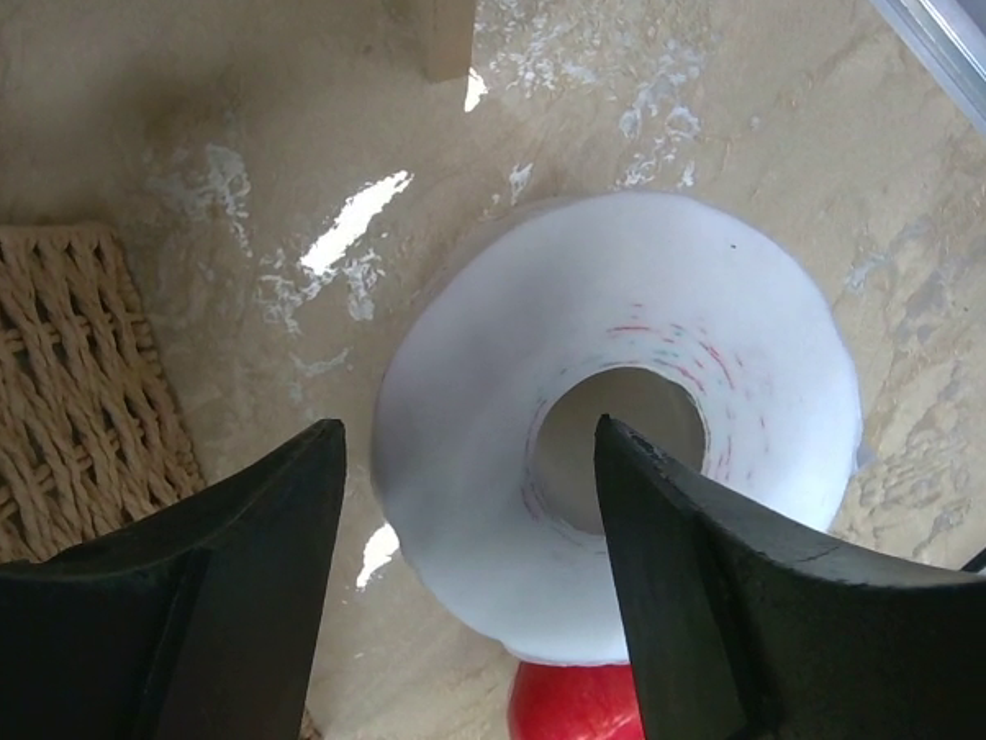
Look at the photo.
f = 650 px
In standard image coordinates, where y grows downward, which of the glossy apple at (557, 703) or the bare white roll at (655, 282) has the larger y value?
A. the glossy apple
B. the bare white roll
A
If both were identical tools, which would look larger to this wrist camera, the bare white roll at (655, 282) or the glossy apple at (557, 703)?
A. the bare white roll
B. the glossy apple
A
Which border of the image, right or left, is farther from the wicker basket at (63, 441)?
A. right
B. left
A
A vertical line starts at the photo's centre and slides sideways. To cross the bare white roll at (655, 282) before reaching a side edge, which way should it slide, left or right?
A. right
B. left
A
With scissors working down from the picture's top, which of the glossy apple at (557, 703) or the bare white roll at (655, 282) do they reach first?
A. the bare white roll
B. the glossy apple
A
